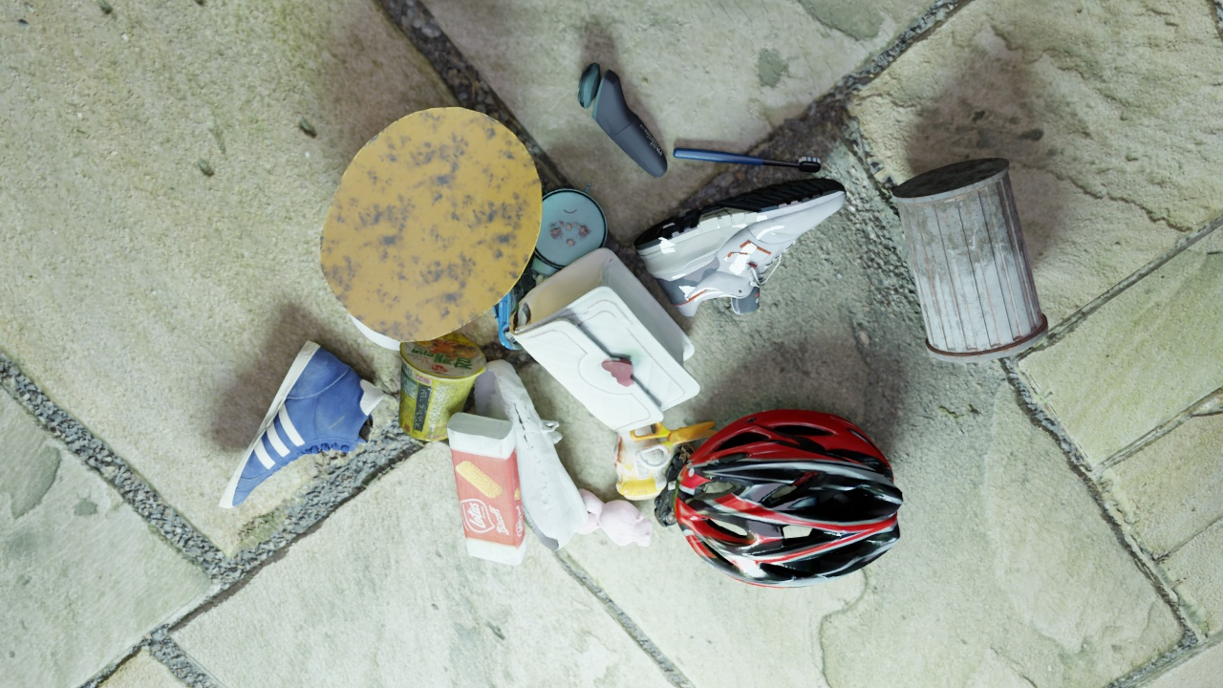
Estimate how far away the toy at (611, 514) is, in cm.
112.6
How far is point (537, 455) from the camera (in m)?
1.04
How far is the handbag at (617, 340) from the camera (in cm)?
99.5
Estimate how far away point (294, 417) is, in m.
1.02
